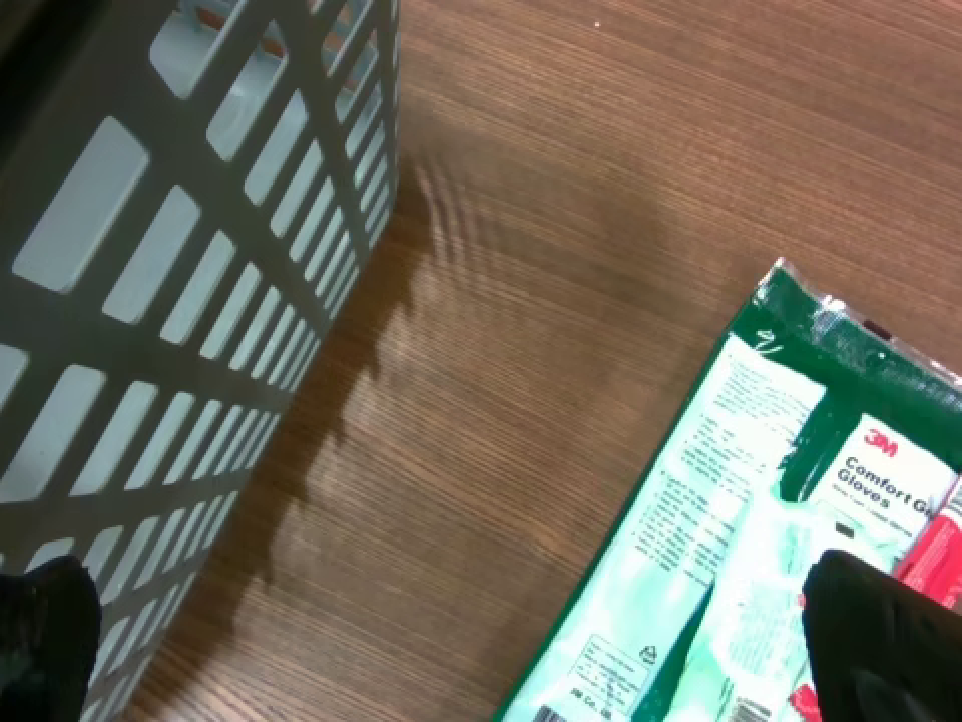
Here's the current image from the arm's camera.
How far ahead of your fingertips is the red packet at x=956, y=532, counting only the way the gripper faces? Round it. 16 cm
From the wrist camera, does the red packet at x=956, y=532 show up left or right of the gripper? right
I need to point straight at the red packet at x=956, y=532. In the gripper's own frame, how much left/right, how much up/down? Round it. right by 22 cm, then down by 13 cm
